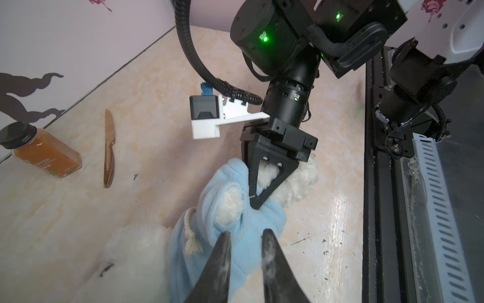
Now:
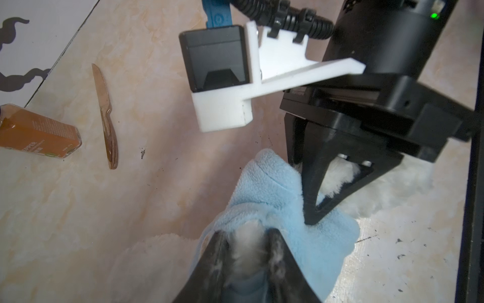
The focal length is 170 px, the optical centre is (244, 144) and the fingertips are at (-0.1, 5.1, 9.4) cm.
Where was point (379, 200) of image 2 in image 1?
[292, 190]
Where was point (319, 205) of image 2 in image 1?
[259, 195]
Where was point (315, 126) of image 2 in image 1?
[251, 142]
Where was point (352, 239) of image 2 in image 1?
[279, 219]
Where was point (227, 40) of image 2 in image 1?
[209, 100]
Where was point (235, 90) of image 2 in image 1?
[211, 120]
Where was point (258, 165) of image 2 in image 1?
[227, 164]
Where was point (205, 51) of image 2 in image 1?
[199, 103]
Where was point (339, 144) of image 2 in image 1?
[261, 150]
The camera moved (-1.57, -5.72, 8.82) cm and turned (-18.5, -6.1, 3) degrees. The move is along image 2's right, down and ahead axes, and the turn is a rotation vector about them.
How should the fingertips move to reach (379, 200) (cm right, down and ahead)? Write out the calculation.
In image 1: (292, 190)
Lens distortion: small
With the camera's turn undone = (292, 190) rotated by (18.5, 6.1, -3) degrees = (311, 132)
Disparity in x = 311 - 379 = -68 px
Pixels from centre = 311 - 244 = 67 px
Depth = (focal length * move right - pixels from centre * move ahead) / disparity = (170 * (-1.57) - 67 * 8.82) / (-68) = (-266.9 - 590.94) / (-68) = -857.84 / (-68) = 12.6 cm
Right of the camera: about 10.0 cm
Down from the camera: about 4.0 cm
Offset = (right, down, depth) - fingertips = (10.0, 4.0, 12.6) - (-0.1, 5.1, 9.4) = (10.1, -1.1, 3.2) cm
Between the fingers? no
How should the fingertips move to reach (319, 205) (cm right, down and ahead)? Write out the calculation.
In image 1: (259, 195)
Lens distortion: small
With the camera's turn undone = (259, 195) rotated by (18.5, 6.1, -3) degrees = (278, 138)
Disparity in y = 138 - 205 = -67 px
Pixels from centre = 138 - 144 = -6 px
Depth = (focal length * move down - pixels from centre * move ahead) / disparity = (170 * (-5.72) - (-6) * 8.82) / (-67) = (-972.4 - (-52.92)) / (-67) = -919.48 / (-67) = 13.7 cm
Right of the camera: about 6.0 cm
Down from the camera: about 4.6 cm
Offset = (right, down, depth) - fingertips = (6.0, 4.6, 13.7) - (-0.1, 5.1, 9.4) = (6.1, -0.5, 4.3) cm
Between the fingers? no
